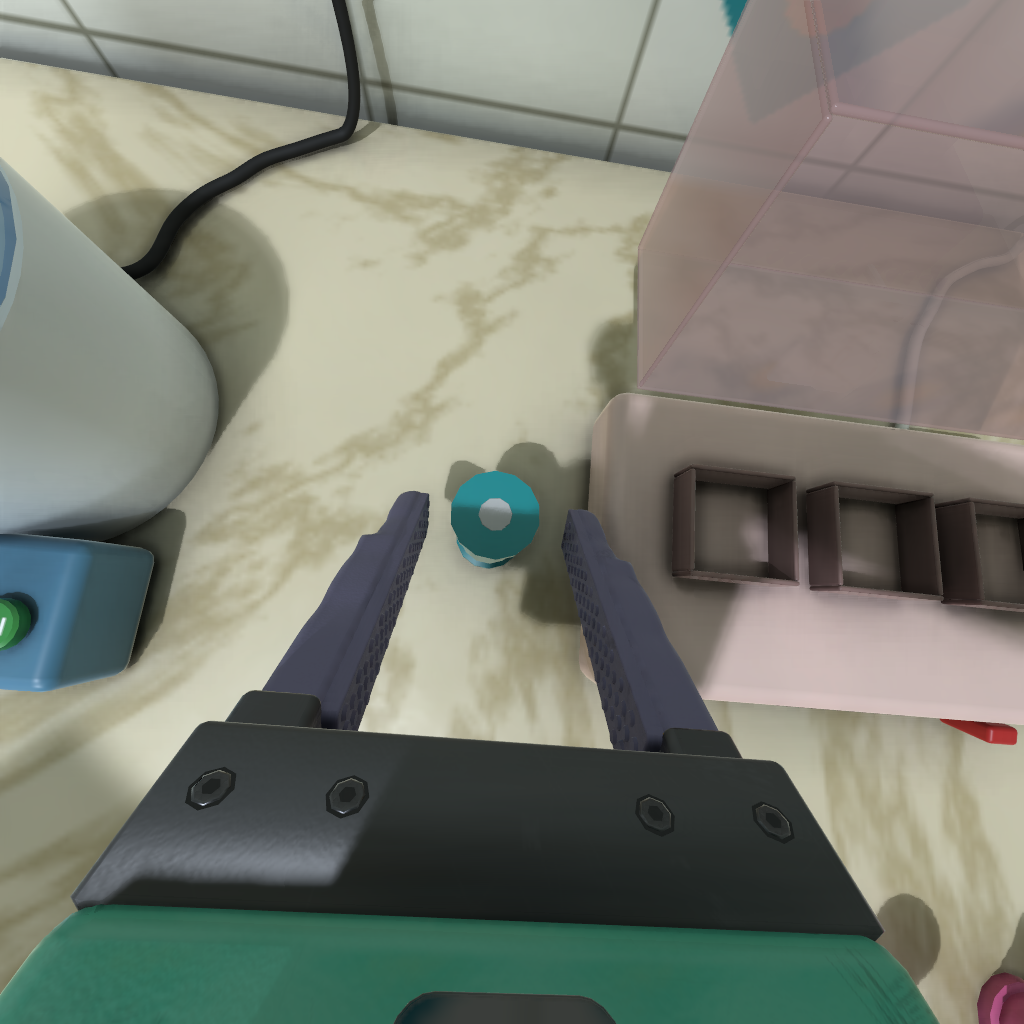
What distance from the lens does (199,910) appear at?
4.0cm

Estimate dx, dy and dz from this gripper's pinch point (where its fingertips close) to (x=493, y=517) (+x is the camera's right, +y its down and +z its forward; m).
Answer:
(-0.001, -0.001, -0.016)

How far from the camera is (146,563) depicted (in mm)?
189

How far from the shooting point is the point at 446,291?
236 mm

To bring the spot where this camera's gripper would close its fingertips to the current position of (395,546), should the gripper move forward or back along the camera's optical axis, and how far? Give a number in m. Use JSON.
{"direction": "back", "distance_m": 0.045}

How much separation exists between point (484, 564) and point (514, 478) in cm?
6.3

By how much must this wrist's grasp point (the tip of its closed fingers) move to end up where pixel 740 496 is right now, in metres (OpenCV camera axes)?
(0.104, -0.010, 0.018)

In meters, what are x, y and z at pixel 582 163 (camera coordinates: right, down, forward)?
(0.042, -0.210, 0.260)

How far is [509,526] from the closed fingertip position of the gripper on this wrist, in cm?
1.7

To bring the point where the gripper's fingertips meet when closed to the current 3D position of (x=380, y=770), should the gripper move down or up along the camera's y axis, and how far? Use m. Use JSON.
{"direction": "down", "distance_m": 0.029}

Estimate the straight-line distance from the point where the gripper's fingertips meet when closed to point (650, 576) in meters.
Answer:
0.067

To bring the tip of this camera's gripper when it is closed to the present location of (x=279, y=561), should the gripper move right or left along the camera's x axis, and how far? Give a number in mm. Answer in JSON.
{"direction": "left", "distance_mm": 103}

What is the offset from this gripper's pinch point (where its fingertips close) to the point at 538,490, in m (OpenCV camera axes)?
(0.019, -0.014, 0.052)

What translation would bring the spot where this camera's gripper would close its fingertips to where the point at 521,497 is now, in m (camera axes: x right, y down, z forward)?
(0.009, -0.008, -0.013)

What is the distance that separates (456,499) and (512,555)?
0.092 feet

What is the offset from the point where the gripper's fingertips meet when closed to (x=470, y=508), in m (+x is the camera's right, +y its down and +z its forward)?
(-0.009, -0.004, -0.016)

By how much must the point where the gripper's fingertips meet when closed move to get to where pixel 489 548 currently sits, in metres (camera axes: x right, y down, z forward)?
(-0.002, 0.009, -0.018)

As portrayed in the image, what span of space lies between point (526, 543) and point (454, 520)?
0.027 meters

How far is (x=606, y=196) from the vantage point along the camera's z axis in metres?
0.257

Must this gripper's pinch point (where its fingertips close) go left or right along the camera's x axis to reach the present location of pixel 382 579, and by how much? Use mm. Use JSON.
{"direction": "left", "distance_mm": 27}
